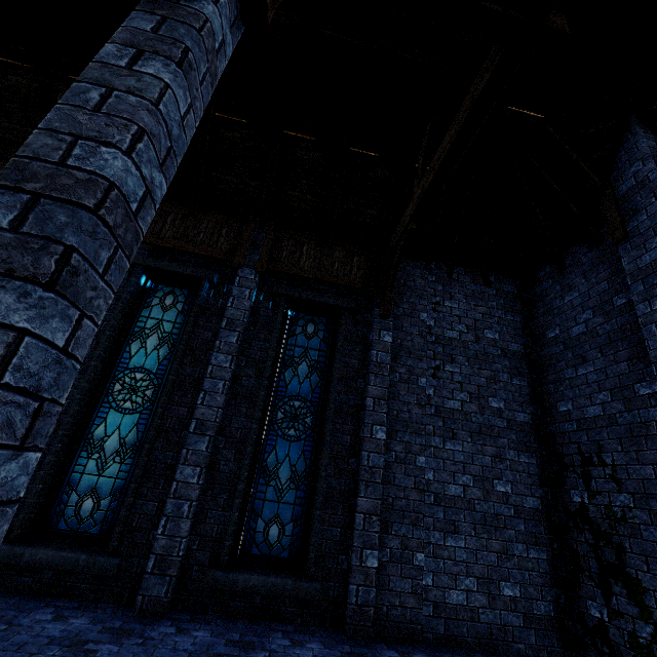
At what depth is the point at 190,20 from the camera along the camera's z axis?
87.0 inches

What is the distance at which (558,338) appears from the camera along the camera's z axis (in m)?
6.73

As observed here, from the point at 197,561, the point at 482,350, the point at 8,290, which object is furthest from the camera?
the point at 482,350

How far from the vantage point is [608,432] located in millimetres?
5352

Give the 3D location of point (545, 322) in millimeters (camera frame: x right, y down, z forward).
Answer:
(4740, -123, 7172)

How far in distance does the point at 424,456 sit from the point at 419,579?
73.8 inches

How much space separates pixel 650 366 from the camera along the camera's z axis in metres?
4.92

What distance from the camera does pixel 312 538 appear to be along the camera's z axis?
5340mm

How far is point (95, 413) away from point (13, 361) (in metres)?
5.63

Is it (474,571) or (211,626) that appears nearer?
(211,626)

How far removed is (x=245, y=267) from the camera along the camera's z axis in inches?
273

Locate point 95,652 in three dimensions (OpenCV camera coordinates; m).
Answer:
(-2.50, 3.49, 3.54)

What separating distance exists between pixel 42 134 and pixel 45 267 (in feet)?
2.53

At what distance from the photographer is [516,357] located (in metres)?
7.26

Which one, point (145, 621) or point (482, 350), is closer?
point (145, 621)

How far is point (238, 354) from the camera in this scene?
643 cm

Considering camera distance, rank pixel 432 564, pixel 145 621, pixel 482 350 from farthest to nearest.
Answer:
pixel 482 350 → pixel 432 564 → pixel 145 621

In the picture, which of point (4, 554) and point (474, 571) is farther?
point (474, 571)

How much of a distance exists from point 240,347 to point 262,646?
443 cm

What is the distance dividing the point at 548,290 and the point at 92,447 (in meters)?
9.51

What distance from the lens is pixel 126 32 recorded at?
6.68ft

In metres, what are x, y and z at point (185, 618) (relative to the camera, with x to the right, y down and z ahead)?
(-2.01, 4.06, 4.60)

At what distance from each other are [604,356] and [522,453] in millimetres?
2300
